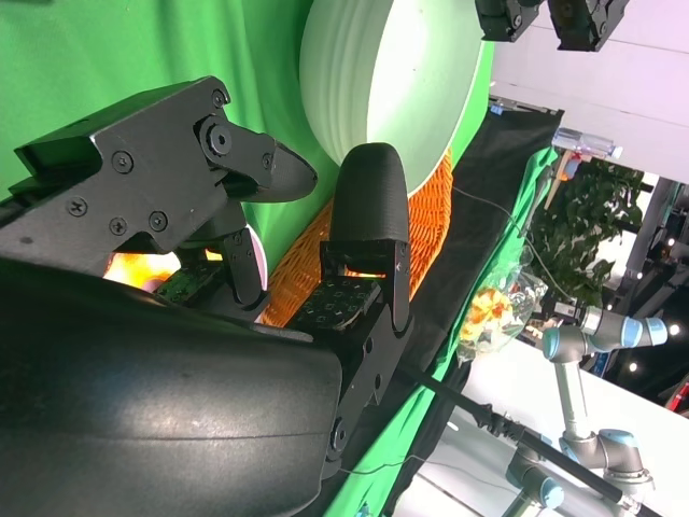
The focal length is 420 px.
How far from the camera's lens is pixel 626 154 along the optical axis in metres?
2.093

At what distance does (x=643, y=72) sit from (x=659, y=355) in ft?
11.855

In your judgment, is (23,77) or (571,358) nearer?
(23,77)

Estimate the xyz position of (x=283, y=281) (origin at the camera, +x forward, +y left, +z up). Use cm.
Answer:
(38.1, 6.0, -2.1)

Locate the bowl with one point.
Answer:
(388, 75)

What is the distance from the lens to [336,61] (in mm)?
255

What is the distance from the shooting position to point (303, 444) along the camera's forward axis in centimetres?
9.7

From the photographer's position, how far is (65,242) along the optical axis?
0.260ft

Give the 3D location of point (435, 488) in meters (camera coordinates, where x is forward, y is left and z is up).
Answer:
(1.519, -0.312, -0.844)

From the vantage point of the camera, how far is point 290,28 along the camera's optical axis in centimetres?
29.0

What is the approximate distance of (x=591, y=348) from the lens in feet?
3.862

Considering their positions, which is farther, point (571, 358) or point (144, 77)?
point (571, 358)

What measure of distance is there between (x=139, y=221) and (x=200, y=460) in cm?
5.2

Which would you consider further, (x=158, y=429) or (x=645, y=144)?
(x=645, y=144)

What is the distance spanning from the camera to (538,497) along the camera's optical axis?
1.122 m

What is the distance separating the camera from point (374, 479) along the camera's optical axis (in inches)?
32.10

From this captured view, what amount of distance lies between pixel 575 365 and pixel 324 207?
1254mm

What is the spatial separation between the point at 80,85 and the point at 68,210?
14.9 centimetres
